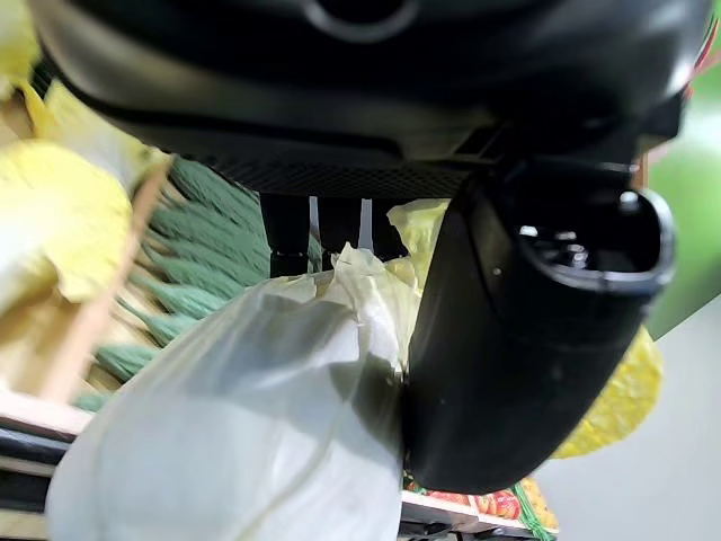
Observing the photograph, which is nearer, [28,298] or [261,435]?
[261,435]

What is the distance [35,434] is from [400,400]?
0.250 m

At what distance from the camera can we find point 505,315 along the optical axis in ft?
0.166

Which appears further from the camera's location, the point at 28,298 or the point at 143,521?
the point at 28,298

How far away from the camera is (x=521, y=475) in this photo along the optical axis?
7.4 centimetres

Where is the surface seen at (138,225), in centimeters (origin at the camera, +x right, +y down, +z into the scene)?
(-25.7, -6.1, 36.9)

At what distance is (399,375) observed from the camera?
8.4 cm

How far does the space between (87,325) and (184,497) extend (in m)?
0.263

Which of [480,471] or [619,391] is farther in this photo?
[619,391]

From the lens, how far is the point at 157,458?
6.9cm

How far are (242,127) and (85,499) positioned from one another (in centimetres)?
7.8

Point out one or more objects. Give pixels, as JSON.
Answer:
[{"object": "cabbage", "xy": [242, 418]}]

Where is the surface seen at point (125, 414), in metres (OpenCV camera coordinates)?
(-0.056, 0.029, 0.077)

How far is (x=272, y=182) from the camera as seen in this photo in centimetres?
7.7

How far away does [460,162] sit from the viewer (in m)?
0.060

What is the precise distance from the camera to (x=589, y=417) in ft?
0.382

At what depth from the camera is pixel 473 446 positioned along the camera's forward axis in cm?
7.0

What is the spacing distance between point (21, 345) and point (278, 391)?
25.4 cm
